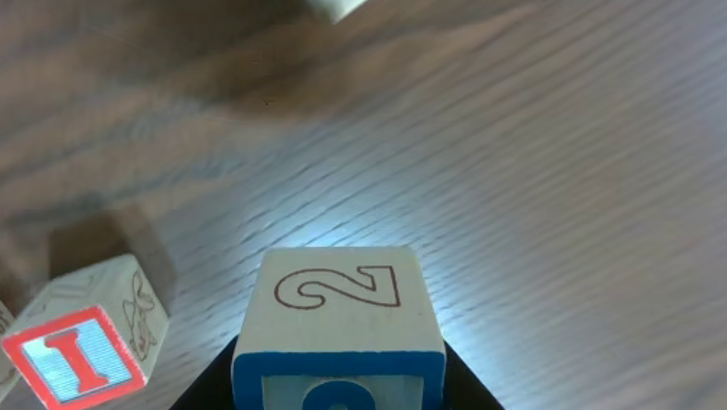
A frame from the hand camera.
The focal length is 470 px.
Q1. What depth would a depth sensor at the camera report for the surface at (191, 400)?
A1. 6.4 cm

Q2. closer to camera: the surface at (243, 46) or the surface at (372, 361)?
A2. the surface at (372, 361)

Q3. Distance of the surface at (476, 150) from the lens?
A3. 15.7 cm

